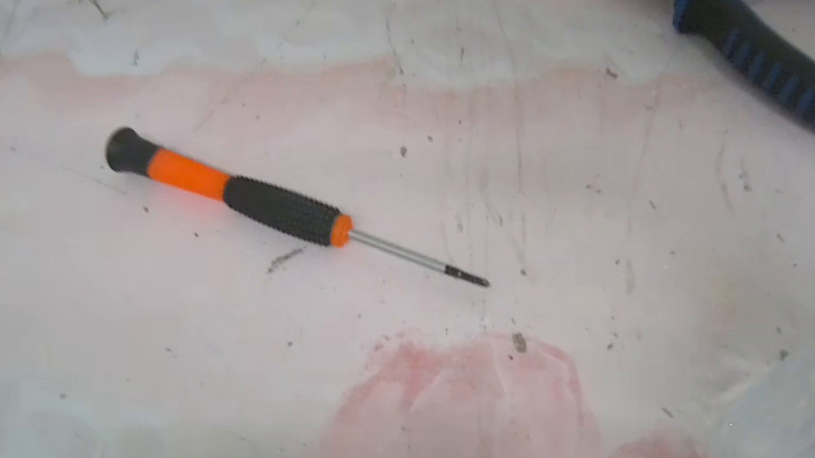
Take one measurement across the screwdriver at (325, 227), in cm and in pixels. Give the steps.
True size ≈ 13.3 cm
Opposite edges: (107, 143), (454, 277)
Size in the image = √((454 - 107)² + (277 - 143)²) = 372 px
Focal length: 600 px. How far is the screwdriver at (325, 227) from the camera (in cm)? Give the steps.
Distance = focal length · true size / size in the image = 600 · 13.3 / 372 = 21.5 cm
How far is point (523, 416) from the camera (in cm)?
16.9
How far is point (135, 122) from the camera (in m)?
0.240
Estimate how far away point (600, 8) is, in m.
0.275
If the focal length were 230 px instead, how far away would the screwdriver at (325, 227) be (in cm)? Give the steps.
Distance = focal length · true size / size in the image = 230 · 13.3 / 372 = 8.2 cm
